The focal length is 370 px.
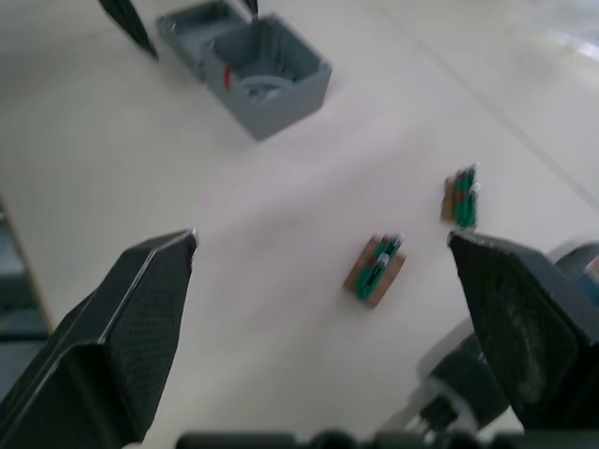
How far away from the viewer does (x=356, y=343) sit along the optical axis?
0.225m

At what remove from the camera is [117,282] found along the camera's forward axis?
0.224 ft

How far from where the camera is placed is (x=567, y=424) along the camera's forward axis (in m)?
0.062

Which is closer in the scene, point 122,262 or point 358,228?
point 122,262

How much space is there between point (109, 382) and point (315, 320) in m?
0.177

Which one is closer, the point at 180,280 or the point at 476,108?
the point at 180,280

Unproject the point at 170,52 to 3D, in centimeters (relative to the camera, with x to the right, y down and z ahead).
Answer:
(-11.6, -15.1, 32.7)

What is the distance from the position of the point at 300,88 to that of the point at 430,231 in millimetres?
144

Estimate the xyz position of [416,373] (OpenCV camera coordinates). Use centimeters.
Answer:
(7.1, 9.2, 22.1)

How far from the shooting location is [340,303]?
23.6 cm

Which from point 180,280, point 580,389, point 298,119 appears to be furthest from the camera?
point 298,119

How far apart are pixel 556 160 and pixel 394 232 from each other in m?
0.172

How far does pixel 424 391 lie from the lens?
21.6 cm

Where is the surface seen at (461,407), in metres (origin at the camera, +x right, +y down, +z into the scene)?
(0.085, 0.098, 0.191)

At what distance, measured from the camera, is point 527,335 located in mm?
69

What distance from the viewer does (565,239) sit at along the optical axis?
276mm

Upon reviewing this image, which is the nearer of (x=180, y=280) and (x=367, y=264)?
(x=180, y=280)

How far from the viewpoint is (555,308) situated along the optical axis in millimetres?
62

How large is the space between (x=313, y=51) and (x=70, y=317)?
0.282 meters

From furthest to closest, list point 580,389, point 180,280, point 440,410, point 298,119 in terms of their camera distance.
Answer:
point 298,119 > point 440,410 > point 180,280 > point 580,389

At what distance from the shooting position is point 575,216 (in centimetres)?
28.7

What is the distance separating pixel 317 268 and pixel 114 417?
18.5 cm

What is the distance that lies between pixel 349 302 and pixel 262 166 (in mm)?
121
